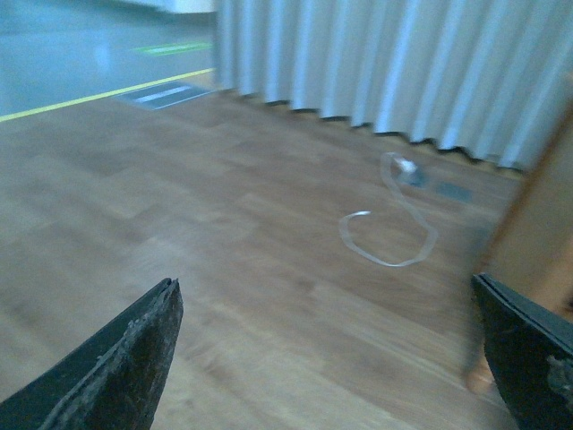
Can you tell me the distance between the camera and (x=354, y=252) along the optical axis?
989 mm

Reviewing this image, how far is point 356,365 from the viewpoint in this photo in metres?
0.693

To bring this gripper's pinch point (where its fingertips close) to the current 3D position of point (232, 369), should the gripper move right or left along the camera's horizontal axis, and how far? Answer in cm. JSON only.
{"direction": "left", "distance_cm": 10.9}

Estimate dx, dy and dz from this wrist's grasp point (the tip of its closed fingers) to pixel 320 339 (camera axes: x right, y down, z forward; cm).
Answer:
(6.1, 22.5, 63.6)

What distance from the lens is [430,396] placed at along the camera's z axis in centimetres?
65.3

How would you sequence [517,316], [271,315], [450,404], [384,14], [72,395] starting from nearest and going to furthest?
1. [72,395]
2. [517,316]
3. [450,404]
4. [271,315]
5. [384,14]

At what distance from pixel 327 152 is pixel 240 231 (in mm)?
687

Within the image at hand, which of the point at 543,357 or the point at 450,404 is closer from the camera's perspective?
the point at 543,357

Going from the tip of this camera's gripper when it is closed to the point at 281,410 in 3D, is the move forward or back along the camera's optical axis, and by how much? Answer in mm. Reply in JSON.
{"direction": "forward", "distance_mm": 506}

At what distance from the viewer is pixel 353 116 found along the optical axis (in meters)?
1.775

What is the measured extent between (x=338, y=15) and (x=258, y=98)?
0.637 metres

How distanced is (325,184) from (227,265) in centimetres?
55.5

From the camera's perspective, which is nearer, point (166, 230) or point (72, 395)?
point (72, 395)

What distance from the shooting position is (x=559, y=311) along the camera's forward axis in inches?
19.73

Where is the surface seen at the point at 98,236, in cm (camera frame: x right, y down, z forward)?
(-49.8, 4.3, 94.4)

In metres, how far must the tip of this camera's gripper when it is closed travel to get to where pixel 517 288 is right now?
0.629

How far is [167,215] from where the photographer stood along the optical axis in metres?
1.045

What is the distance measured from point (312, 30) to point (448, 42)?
0.598 m

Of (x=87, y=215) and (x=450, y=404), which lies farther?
(x=87, y=215)

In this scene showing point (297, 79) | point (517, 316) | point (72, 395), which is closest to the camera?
point (72, 395)

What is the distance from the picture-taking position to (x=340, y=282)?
88.6 centimetres

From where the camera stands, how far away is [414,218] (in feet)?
3.842

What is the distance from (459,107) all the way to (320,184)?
0.762 m

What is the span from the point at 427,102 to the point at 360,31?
1.415ft

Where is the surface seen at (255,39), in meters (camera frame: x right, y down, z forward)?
(-0.156, -0.919, 1.816)

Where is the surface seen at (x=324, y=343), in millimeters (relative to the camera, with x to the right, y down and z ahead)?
(79, 253, 730)

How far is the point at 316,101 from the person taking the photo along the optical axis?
1848 mm
